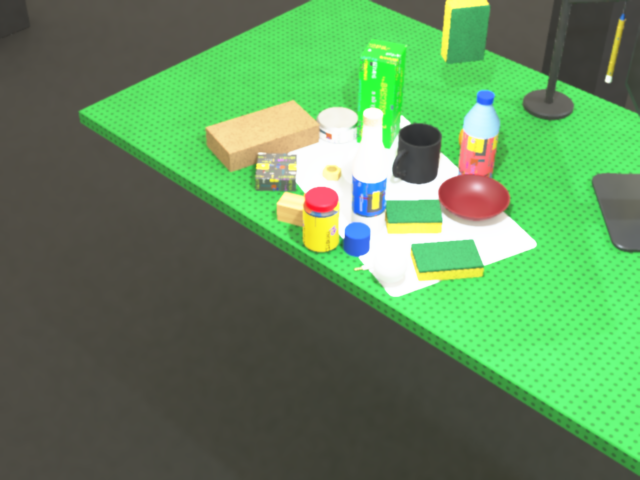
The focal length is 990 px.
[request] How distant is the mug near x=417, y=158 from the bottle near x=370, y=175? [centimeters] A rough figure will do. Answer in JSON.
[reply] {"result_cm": 19}
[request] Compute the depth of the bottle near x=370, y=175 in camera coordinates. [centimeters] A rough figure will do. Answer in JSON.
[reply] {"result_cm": 163}
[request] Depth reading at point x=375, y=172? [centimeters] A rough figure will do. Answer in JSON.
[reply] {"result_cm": 163}
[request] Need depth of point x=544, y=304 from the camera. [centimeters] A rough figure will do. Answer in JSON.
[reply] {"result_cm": 159}
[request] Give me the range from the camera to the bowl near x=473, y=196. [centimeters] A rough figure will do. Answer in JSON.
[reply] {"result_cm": 180}
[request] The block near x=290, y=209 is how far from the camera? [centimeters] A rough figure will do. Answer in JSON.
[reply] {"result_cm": 172}
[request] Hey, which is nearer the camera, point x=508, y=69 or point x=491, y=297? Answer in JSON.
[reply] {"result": "point x=491, y=297"}
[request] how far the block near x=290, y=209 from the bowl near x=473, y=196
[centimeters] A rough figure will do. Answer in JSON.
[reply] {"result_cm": 34}
